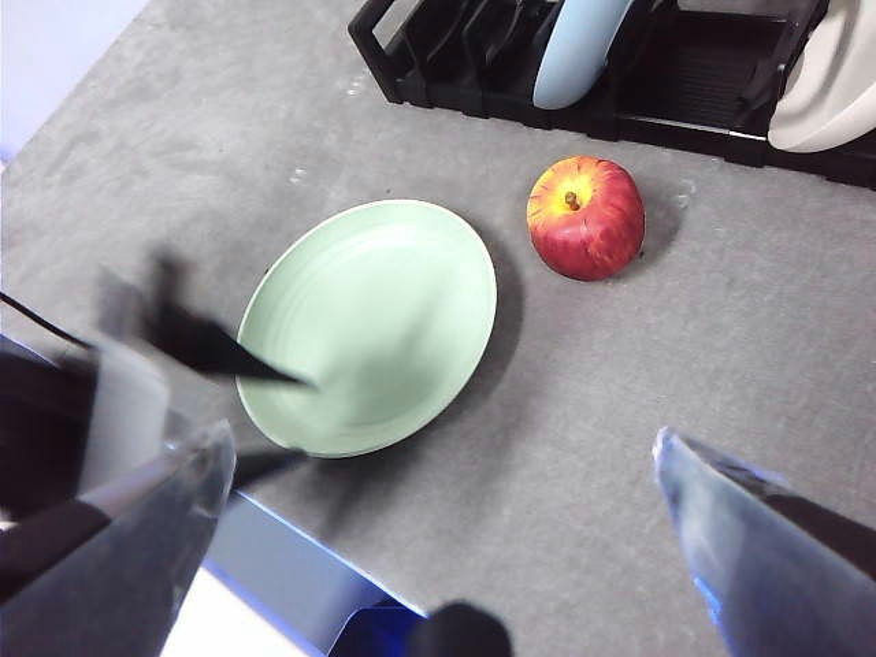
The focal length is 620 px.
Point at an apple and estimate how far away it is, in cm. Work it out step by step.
Location: (587, 218)
Endpoints: (565, 158), (606, 278)
Apparent size = √((606 - 565)² + (278 - 158)²) = 127 px
Physical size ≈ 7.7 cm
Distance = focal length × physical size / apparent size = 620 × 7.7 / 127 = 37.6 cm
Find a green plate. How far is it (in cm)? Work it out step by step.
Location: (377, 322)
Endpoints: (252, 420), (480, 238)
Apparent size = √((480 - 252)² + (420 - 238)²) = 292 px
Physical size ≈ 20.0 cm
Distance = focal length × physical size / apparent size = 620 × 20.0 / 292 = 42.5 cm
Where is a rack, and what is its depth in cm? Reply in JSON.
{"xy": [685, 96], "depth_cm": 43.8}
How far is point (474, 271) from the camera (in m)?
0.425
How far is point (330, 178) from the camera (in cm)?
54.2
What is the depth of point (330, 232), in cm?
48.8
